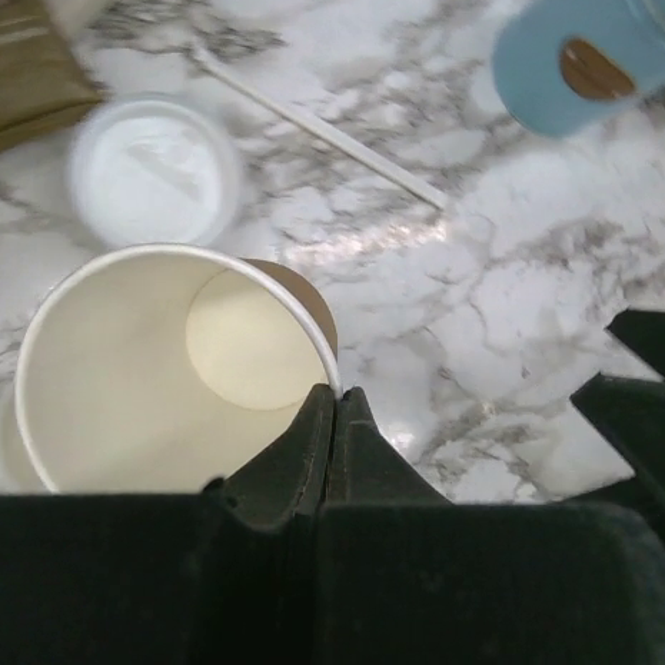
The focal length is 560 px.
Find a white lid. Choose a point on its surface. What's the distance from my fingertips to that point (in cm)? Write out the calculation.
Where the fingertips would meet: pixel (340, 399), depth ≈ 14.9 cm
White lid: pixel (152, 163), depth ≈ 32.0 cm
Ahead = object depth - fingertip depth = 32.0 - 14.9 = 17.1 cm
Right of the fingertips ≈ -11.5 cm
Down from the fingertips ≈ -11.3 cm
Total distance = √(ahead² + right² + down²) = √(17.1² + (-11.5)² + (-11.3)²) = 23.5 cm
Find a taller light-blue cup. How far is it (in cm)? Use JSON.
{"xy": [597, 43], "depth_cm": 34.1}
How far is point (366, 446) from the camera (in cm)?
10.0
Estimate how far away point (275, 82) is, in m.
0.388
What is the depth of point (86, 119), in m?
0.308
